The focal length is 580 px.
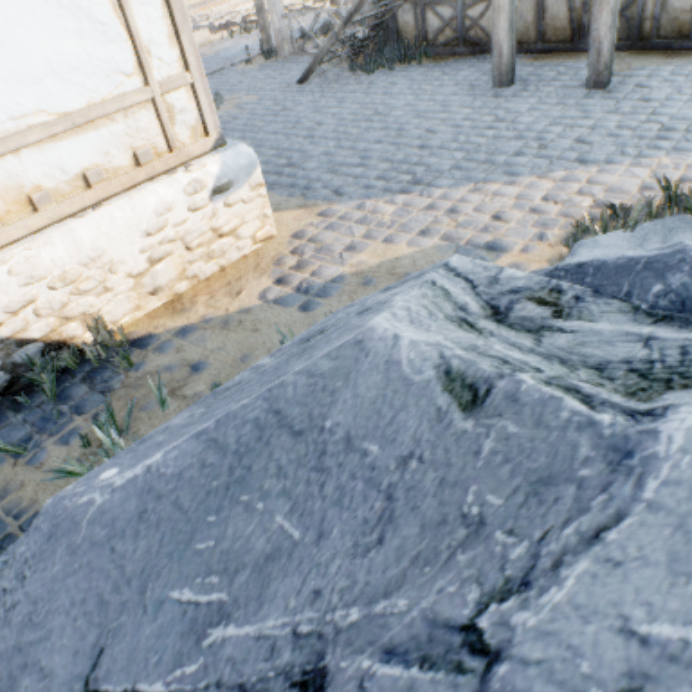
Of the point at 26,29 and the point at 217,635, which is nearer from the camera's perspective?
the point at 217,635

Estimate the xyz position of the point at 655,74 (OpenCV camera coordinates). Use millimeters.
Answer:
(4217, -3721, 8039)

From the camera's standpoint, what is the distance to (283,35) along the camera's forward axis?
522 inches

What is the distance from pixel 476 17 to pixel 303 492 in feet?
35.4

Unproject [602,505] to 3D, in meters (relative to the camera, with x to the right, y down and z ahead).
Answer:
(0.61, 0.38, 1.40)

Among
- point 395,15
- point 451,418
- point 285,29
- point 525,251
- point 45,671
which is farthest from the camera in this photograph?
point 285,29

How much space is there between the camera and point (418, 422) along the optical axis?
1.65 m

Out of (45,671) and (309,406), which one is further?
(45,671)

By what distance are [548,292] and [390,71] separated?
32.1 feet

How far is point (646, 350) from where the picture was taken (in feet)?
6.00

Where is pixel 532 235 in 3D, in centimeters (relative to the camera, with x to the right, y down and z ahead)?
(164, -99, 517)

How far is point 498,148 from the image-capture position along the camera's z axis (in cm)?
689

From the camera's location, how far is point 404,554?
157 centimetres

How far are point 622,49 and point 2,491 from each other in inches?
400

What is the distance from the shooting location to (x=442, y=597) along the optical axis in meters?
1.49

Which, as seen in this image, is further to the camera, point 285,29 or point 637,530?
point 285,29

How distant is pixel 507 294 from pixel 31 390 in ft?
12.8

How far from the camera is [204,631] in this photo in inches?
69.1

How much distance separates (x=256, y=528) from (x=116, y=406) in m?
2.81

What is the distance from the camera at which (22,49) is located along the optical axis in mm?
4043

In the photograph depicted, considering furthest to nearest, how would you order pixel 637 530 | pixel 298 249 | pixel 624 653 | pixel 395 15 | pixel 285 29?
1. pixel 285 29
2. pixel 395 15
3. pixel 298 249
4. pixel 637 530
5. pixel 624 653

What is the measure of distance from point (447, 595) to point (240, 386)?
119 centimetres

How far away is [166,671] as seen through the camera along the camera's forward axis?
1.77 m
